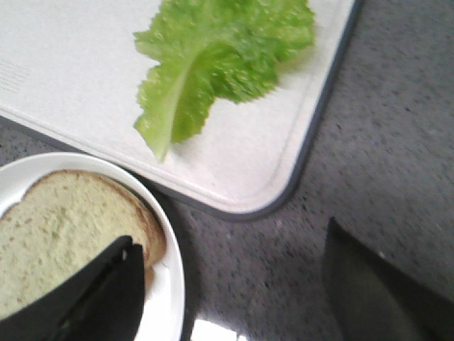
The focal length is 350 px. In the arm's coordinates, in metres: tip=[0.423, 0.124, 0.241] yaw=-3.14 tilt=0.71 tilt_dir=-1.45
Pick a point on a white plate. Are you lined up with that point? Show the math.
White plate: pixel (161, 323)
Going straight down, the gripper lands at: (252, 273)
Gap right in the image ≈ -0.057 m
Gap up in the image ≈ -0.028 m
Image right, in the arm's axes = (cos(yaw), sin(yaw)) = (cos(-3.14), sin(-3.14)) = (-1.000, -0.002)
Image up, in the arm's axes = (-sin(yaw), cos(yaw)) = (0.002, -1.000)
Move = gap right · image right + gap up · image up = -0.057 · (-1.000, -0.002) + (-0.028) · (0.002, -1.000) = (0.057, 0.028) m
New position = tip + move = (0.423, 0.124) + (0.057, 0.028) = (0.480, 0.152) m
Length of the move = √(0.057² + 0.028²) = 0.064 m
Lined up (within 0.02 m)? 0.064 ≥ 0.02, so no
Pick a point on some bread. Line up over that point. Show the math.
Bread: pixel (73, 212)
Going straight down, the gripper lands at: (252, 273)
Gap right in the image ≈ -0.115 m
Gap up in the image ≈ 0.040 m
Image right, in the arm's axes = (cos(yaw), sin(yaw)) = (cos(-3.14), sin(-3.14)) = (-1.000, -0.002)
Image up, in the arm's axes = (-sin(yaw), cos(yaw)) = (0.002, -1.000)
Move = gap right · image right + gap up · image up = -0.115 · (-1.000, -0.002) + 0.040 · (0.002, -1.000) = (0.115, -0.040) m
New position = tip + move = (0.423, 0.124) + (0.115, -0.040) = (0.538, 0.084) m
Length of the move = √(0.115² + (-0.040)²) = 0.122 m
Already lined up (within 0.02 m)? 0.122 ≥ 0.02, so no
